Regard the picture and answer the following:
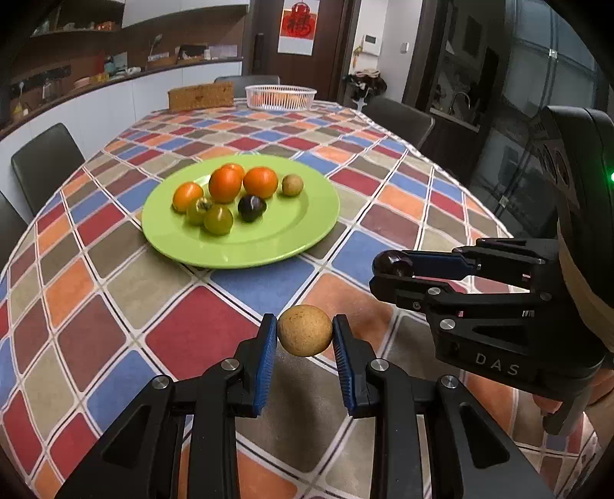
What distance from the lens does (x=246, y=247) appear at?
19.5 cm

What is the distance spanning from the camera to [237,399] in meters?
0.065

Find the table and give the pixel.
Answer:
[96,276]

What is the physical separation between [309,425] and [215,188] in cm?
22.9

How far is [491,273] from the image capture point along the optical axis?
0.125m

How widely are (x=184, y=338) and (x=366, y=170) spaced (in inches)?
14.49

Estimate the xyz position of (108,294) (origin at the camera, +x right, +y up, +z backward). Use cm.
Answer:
(-17.6, -3.0, -15.6)

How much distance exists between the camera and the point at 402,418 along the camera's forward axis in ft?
0.166

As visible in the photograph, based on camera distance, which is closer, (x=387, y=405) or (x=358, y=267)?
(x=387, y=405)

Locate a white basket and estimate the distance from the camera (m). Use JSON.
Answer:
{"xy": [280, 96], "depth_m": 0.659}

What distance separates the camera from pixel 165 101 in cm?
129.7

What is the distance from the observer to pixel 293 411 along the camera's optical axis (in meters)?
0.123

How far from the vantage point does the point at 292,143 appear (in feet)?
1.408

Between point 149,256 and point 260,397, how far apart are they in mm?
189

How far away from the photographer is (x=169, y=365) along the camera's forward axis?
13.0 cm

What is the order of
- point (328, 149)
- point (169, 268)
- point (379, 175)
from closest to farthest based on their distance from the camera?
point (169, 268) → point (379, 175) → point (328, 149)

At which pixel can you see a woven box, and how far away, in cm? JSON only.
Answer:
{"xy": [200, 97], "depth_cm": 65.1}

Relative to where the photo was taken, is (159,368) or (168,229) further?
(168,229)

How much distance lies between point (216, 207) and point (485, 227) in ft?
1.346

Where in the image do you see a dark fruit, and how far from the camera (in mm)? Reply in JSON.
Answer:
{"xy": [251, 207], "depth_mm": 221}

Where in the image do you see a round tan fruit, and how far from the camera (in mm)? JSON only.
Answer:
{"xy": [304, 335], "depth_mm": 107}

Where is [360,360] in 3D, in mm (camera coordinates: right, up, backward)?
(21, -37, -81)

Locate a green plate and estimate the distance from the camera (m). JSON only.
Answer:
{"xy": [292, 238], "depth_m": 0.207}
